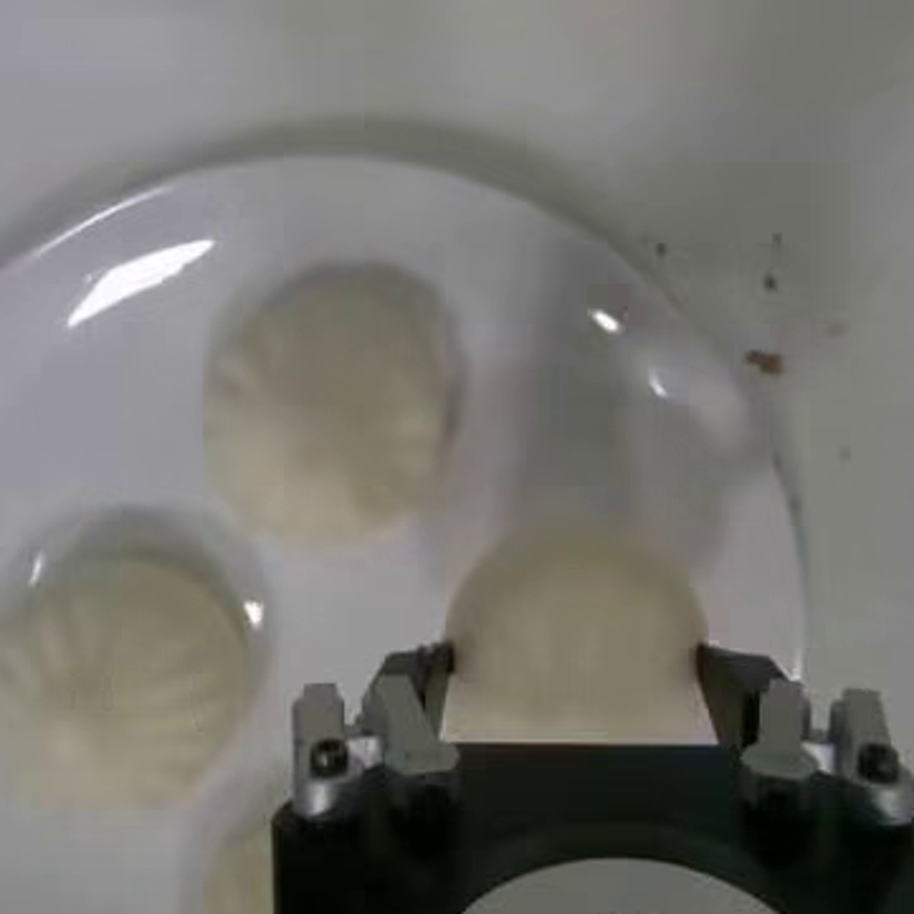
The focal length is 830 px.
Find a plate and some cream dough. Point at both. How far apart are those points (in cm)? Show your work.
Plate: pixel (34, 441), depth ≈ 26.7 cm
Cream dough: pixel (327, 386), depth ≈ 26.4 cm
Gap in the image plane ≈ 9.8 cm
Depth gap = 26.7 - 26.4 = 0.3 cm
Distance = √(gap in the image plane² + depth gap²) = √(9.8² + 0.3²) = 9.8 cm
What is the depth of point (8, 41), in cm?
27.5
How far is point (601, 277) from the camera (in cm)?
28.2
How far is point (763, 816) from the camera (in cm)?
14.3
